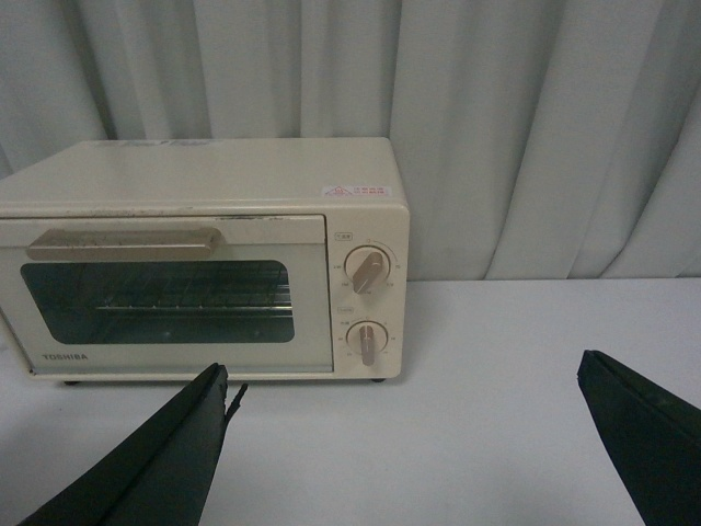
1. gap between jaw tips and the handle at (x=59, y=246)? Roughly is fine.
30 cm in a straight line.
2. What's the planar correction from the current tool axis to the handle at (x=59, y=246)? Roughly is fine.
Move the gripper 22 cm left and 7 cm down.
